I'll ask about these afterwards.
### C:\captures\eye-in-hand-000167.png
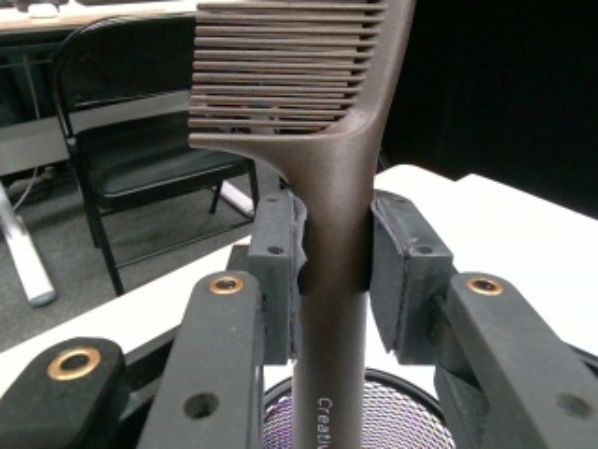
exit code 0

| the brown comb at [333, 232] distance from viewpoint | 100 mm |
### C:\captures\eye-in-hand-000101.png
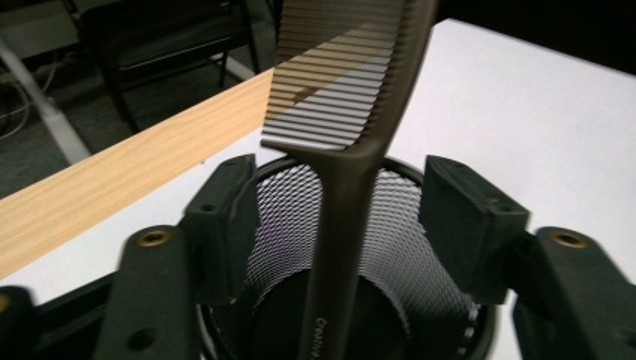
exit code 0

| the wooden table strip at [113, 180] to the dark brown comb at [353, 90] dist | 256 mm |
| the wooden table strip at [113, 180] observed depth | 271 mm |
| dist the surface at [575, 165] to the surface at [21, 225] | 432 mm |
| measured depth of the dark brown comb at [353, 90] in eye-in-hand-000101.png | 93 mm |
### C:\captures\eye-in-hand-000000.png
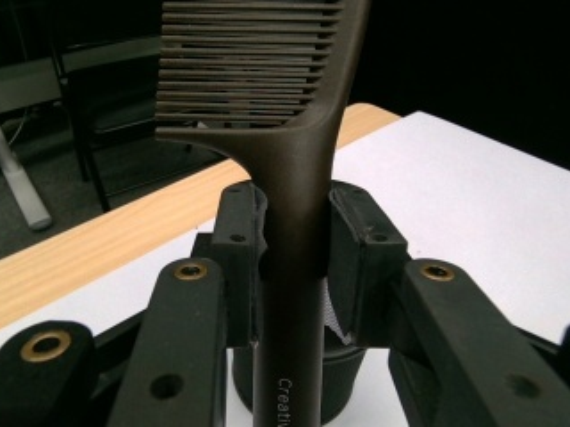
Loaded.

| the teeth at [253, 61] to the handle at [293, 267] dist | 54 mm |
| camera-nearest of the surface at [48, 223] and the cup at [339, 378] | The cup at [339, 378] |
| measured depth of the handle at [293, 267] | 102 mm |
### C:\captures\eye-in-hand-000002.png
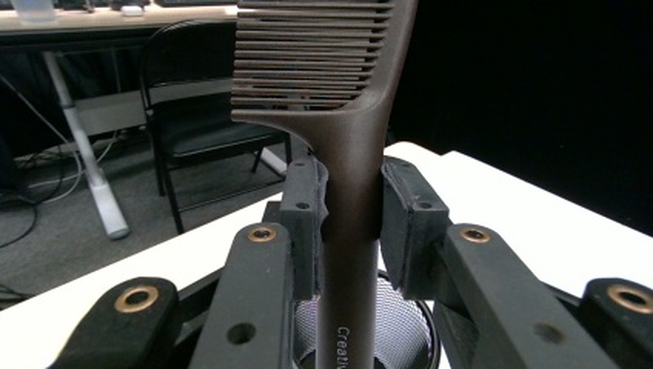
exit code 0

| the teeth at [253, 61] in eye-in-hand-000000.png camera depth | 97 mm |
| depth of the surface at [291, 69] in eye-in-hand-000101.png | 96 mm |
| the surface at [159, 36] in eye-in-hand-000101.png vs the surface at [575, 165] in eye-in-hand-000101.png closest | The surface at [575, 165] in eye-in-hand-000101.png |
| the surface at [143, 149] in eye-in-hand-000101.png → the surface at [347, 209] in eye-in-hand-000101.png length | 266 mm |
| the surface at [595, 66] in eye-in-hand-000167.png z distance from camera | 871 mm |
